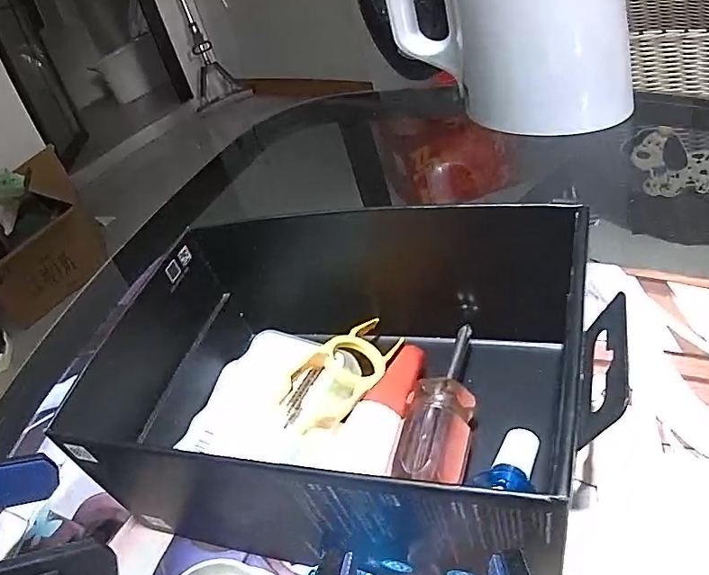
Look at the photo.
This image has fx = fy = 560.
In this image, the depth of the point at (531, 381) is roughly 0.215 meters.
The camera sees the black box located at (396, 500) at a depth of 0.121 meters.
Going straight from the point at (123, 353) to the point at (9, 76) covers 1.698 meters.
Along the camera's viewing axis, the yellow plastic clip located at (338, 370) is 0.220 meters out.
Checking the point at (125, 227) against the point at (123, 353), the farther from the camera turns out to be the point at (125, 227).
Checking the point at (9, 76) against the point at (420, 215), the one with less depth is the point at (420, 215).
